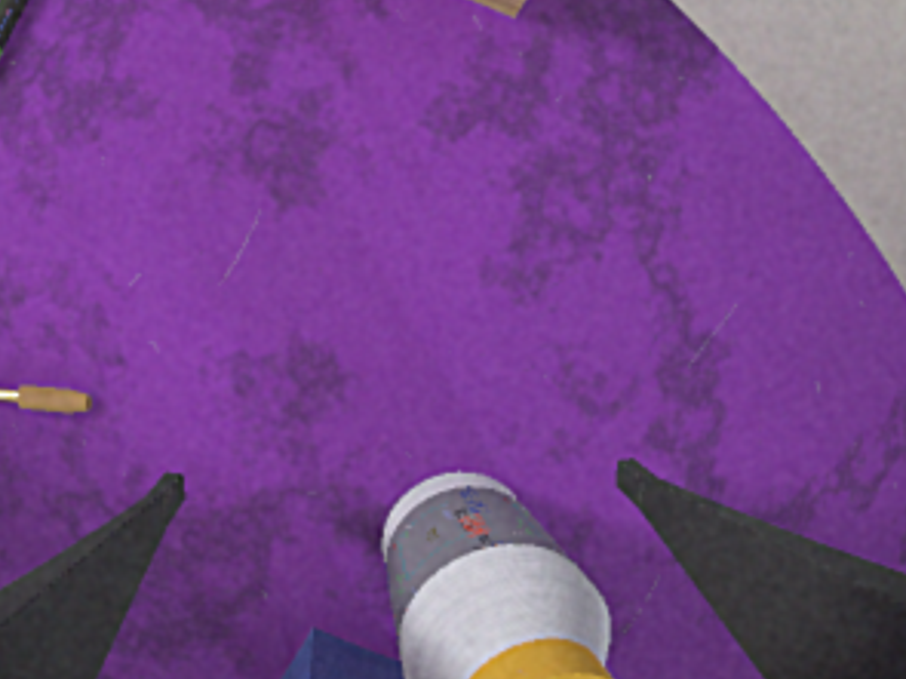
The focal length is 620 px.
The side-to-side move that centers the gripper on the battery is 13 cm to the left.
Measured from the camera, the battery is 18 cm away.
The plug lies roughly 12 cm from the fingertips.
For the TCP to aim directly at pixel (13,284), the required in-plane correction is 13 cm to the left and 4 cm up.
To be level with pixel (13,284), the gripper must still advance 5 cm.
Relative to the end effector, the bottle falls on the right.
